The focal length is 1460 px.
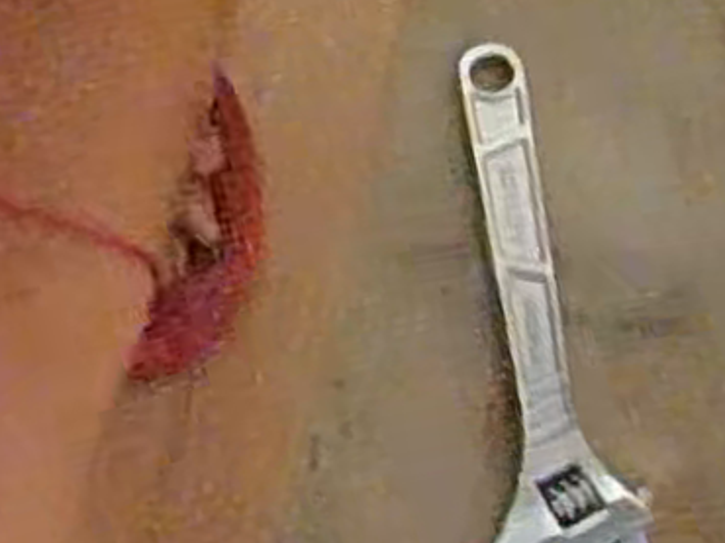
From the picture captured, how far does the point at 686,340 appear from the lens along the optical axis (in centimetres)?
46.8

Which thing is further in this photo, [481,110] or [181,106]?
[481,110]

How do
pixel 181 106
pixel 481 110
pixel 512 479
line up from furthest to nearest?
pixel 481 110 → pixel 512 479 → pixel 181 106

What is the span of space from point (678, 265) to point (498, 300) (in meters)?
0.068

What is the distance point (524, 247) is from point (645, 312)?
0.149 ft

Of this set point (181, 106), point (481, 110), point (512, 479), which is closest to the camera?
point (181, 106)

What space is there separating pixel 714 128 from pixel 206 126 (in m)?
0.251

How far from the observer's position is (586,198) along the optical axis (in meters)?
0.492

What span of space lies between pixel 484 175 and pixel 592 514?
4.50 inches

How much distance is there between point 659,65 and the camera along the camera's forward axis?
1.654 ft

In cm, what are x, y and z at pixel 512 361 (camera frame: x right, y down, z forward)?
(4.6, 2.8, 44.7)

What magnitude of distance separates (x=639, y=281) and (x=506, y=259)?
0.048m

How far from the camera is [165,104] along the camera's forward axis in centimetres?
29.2

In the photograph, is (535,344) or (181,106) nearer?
(181,106)

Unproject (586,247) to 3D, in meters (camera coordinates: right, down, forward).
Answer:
(0.074, -0.008, 0.479)

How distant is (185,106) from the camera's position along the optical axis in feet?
0.960

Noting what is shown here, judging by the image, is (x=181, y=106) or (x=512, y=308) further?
(x=512, y=308)

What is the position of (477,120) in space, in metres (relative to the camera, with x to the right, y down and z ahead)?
(0.038, -0.049, 0.478)

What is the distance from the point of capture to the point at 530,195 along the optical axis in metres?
0.470

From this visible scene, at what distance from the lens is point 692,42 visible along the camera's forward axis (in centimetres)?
50.2

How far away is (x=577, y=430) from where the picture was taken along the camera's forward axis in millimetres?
440

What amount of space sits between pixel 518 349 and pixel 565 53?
4.70 inches

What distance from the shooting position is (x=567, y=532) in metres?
0.427
